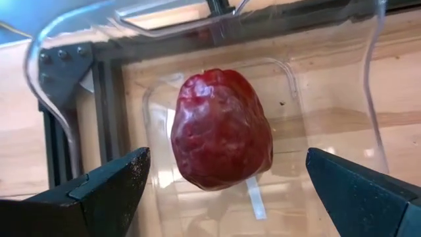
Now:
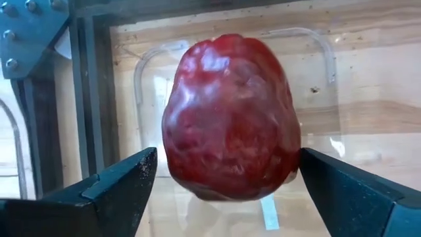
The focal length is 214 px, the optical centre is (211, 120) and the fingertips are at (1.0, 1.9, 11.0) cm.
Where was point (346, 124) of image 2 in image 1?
[309, 128]
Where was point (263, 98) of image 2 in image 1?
[238, 110]
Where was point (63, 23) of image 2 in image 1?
[88, 66]
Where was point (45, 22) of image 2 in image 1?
[73, 66]
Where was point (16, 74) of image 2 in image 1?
[51, 106]
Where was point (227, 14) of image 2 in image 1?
[213, 51]
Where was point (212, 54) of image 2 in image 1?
[201, 85]
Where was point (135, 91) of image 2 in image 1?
[143, 113]
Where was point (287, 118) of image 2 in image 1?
[256, 122]
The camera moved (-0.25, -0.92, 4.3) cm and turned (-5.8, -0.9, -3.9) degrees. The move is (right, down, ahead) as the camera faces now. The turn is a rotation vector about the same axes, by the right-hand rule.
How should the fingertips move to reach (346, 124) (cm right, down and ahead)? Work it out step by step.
In image 1: (309, 128)
Lens distortion: small
Corrected for the turn = (309, 128) rotated by (5.8, 0.9, 3.9) degrees = (313, 113)
Disparity in x = 313 - 346 = -33 px
Pixels from centre = 313 - 211 = 102 px
Depth = (focal length · move right - pixels from centre · move ahead) / disparity = (214 · (-0.25) - 102 · 4.3) / (-33) = (-53.5 - 438.6) / (-33) = -492.1 / (-33) = 14.9 cm
Right of the camera = (x - centre x) · depth / focal length = (346 - 211) · 14.9 / 214 = 9.4 cm
Down from the camera = (y - centre y) · depth / focal length = (124 - 120) · 14.9 / 214 = 0.3 cm
Offset = (right, down, depth) - fingertips = (9.4, 0.3, 14.9) - (1.0, 1.9, 11.0) = (8.4, -1.6, 3.9) cm
Between the fingers? no
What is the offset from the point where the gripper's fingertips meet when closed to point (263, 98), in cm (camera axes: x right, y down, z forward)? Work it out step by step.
In image 1: (238, 110)
Lens distortion: small
Corrected for the turn = (238, 110) rotated by (5.8, 0.9, 3.9) degrees = (243, 90)
Disparity in x = 243 - 263 = -20 px
Pixels from centre = 243 - 211 = 32 px
Depth = (focal length · move right - pixels from centre · move ahead) / disparity = (214 · (-0.25) - 32 · 4.3) / (-20) = (-53.5 - 137.6) / (-20) = -191.1 / (-20) = 9.6 cm
Right of the camera = (x - centre x) · depth / focal length = (263 - 211) · 9.6 / 214 = 2.3 cm
Down from the camera = (y - centre y) · depth / focal length = (98 - 120) · 9.6 / 214 = -1.0 cm
Offset = (right, down, depth) - fingertips = (2.3, -1.0, 9.6) - (1.0, 1.9, 11.0) = (1.3, -2.9, -1.4) cm
Between the fingers? no
